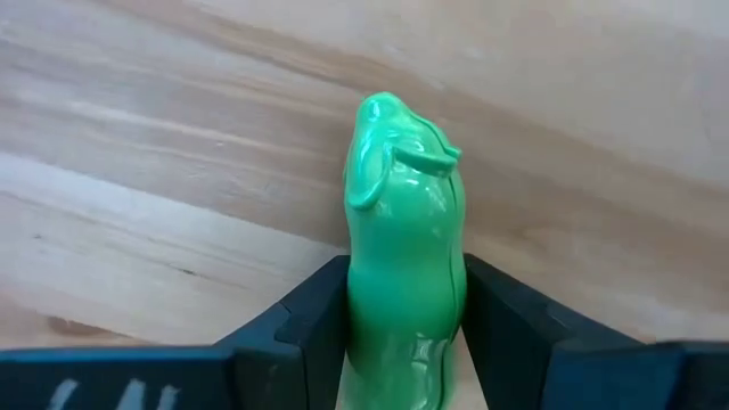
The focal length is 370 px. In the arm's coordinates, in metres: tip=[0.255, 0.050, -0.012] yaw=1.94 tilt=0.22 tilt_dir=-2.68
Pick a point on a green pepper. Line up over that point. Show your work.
Green pepper: pixel (402, 268)
Where the gripper would land: (405, 269)
Gap right in the image ≈ -0.003 m
Gap up in the image ≈ 0.010 m
Image right, in the arm's axes = (cos(yaw), sin(yaw)) = (cos(1.94), sin(1.94)) = (-0.361, 0.933)
Image up, in the arm's axes = (-sin(yaw), cos(yaw)) = (-0.933, -0.361)
Move = gap right · image right + gap up · image up = -0.003 · (-0.361, 0.933) + 0.010 · (-0.933, -0.361) = (-0.008, -0.006) m
Target = tip + move = (0.255, 0.050) + (-0.008, -0.006) = (0.247, 0.044) m
Distance to move = √((-0.008)² + (-0.006)²) = 0.010 m
Lined up already (within 0.02 m)? 0.010 < 0.02, so yes
